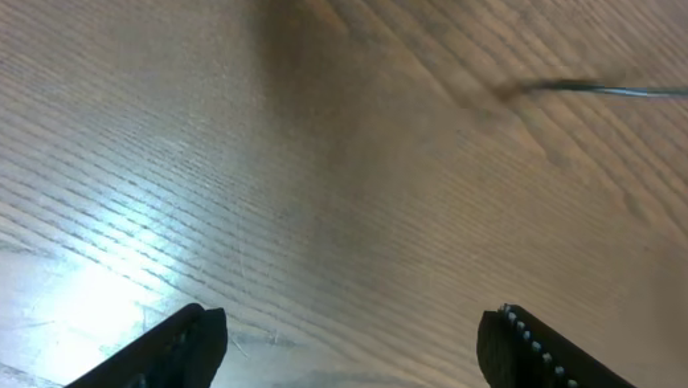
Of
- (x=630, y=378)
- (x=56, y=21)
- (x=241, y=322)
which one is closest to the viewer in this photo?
(x=56, y=21)

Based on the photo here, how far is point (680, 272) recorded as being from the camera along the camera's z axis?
13.85 inches

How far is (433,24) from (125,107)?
181mm

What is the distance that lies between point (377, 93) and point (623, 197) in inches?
8.36

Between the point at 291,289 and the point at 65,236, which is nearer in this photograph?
the point at 65,236

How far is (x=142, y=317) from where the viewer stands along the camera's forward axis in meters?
0.251

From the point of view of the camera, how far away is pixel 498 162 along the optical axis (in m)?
0.287

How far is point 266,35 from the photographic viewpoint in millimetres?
235

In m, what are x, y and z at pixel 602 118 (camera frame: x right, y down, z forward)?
(0.185, -0.054, 0.300)

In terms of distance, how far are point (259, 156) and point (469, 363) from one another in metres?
0.213

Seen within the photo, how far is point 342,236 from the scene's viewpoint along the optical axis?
10.65 inches

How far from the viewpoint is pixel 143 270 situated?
0.807ft

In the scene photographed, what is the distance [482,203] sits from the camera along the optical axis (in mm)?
290

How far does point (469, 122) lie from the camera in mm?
275

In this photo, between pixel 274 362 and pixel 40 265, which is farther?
pixel 274 362

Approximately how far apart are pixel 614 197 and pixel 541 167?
7.3 centimetres

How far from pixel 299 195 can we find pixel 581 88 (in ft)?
0.681

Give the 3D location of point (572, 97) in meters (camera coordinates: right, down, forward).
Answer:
(0.158, -0.067, 0.291)

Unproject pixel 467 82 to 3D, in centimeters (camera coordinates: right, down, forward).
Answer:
(7.9, -7.1, 26.9)

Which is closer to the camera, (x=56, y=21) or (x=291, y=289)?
(x=56, y=21)

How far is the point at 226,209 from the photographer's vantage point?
0.250 m

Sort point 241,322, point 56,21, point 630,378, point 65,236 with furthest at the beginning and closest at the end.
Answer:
1. point 630,378
2. point 241,322
3. point 65,236
4. point 56,21

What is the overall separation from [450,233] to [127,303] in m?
0.202
